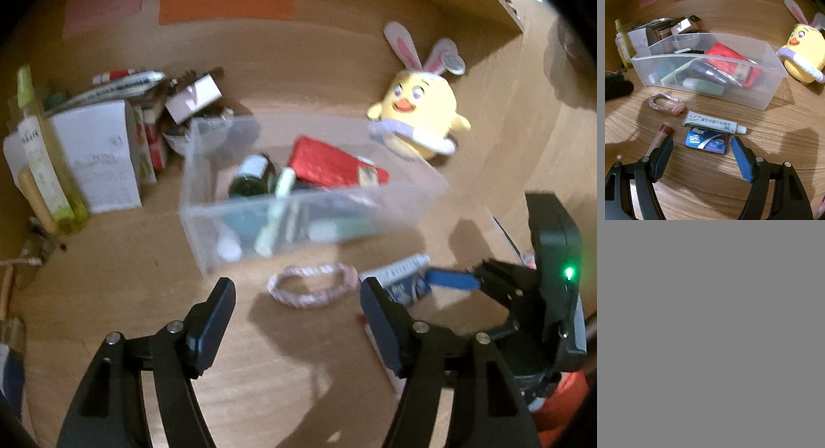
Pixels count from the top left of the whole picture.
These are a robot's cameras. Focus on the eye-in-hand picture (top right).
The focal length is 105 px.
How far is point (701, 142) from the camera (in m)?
0.118
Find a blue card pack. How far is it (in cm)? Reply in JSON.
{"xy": [707, 141], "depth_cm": 11.8}
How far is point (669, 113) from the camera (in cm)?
15.9
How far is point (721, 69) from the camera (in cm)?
11.9
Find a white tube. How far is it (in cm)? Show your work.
Location: (713, 124)
Edge pixels: (684, 118), (746, 128)
Apparent span = √((746 - 684)² + (128 - 118)²) = 63 px
Physical span ≈ 8.3 cm
Depth = focal length · physical span / apparent span = 105 · 8.3 / 63 = 13.8 cm
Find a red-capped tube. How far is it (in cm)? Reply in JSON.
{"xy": [663, 133], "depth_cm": 12.4}
